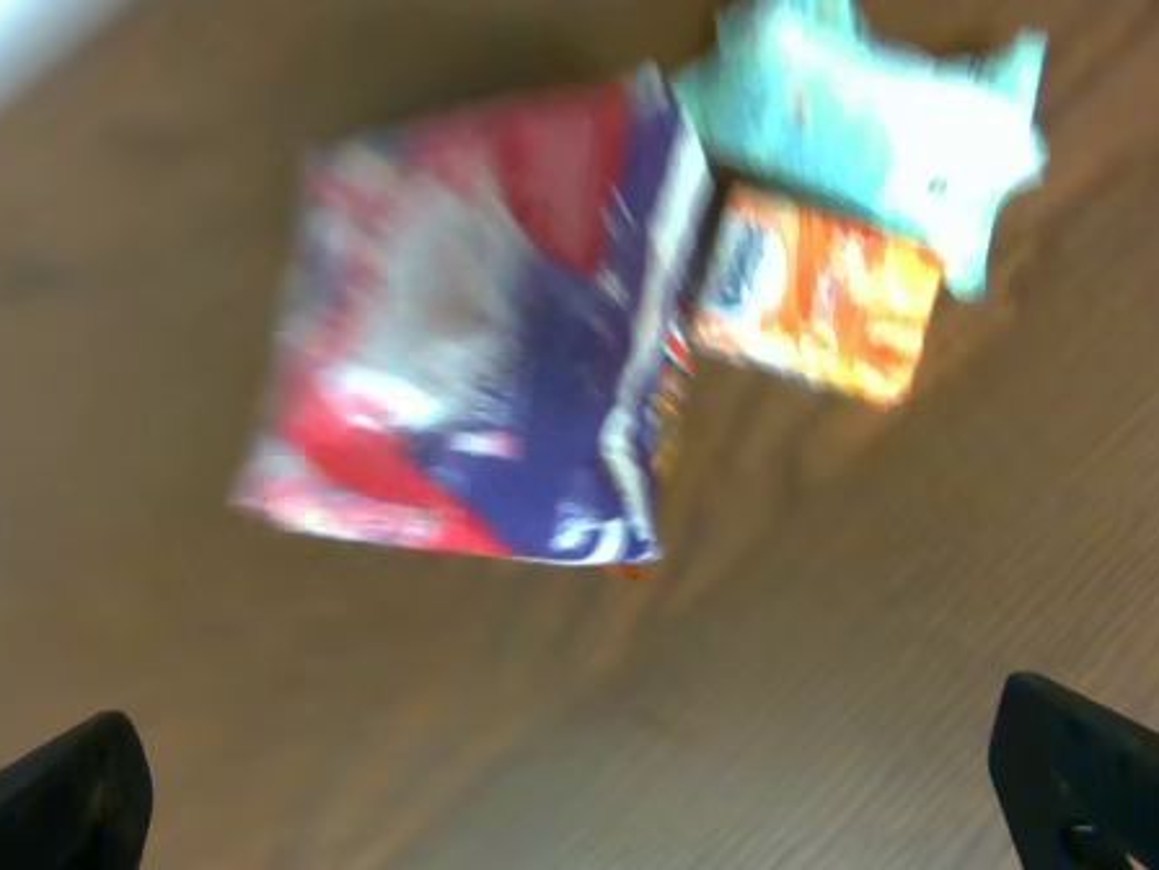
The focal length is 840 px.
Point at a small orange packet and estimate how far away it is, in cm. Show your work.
Position in the image: (821, 286)
Edge pixels: (712, 264), (925, 329)
Span in pixels = √((925 − 712)² + (329 − 264)²) = 223 px
True span ≈ 8.1 cm
Distance from the camera = focal length × true span ÷ span in pixels = 840 × 8.1 ÷ 223 = 30.5 cm
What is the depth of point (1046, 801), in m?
0.086
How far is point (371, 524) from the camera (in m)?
0.258
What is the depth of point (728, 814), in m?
0.302
